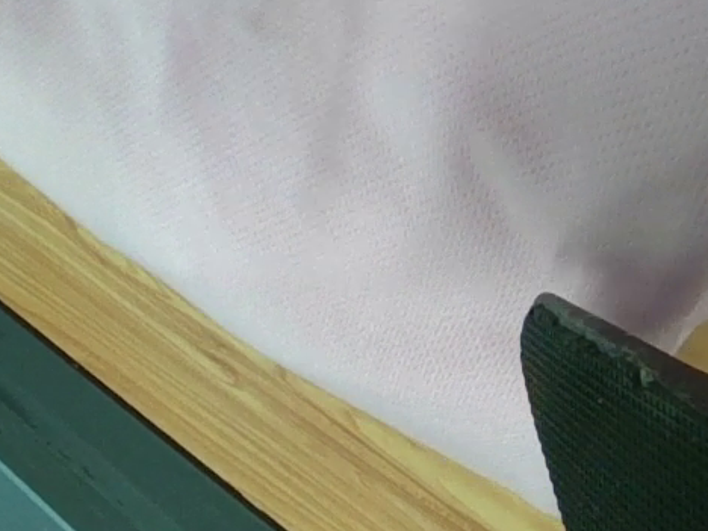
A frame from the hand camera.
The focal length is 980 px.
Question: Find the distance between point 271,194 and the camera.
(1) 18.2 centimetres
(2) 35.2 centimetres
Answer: (1)

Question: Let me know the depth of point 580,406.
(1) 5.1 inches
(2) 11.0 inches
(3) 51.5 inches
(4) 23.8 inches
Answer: (1)

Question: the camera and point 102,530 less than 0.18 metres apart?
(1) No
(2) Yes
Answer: (1)

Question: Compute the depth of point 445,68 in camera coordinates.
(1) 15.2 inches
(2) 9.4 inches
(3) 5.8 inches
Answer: (3)

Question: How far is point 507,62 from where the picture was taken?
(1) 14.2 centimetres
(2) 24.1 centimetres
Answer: (1)

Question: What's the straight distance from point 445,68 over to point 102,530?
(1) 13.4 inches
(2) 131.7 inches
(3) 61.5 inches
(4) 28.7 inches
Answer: (1)

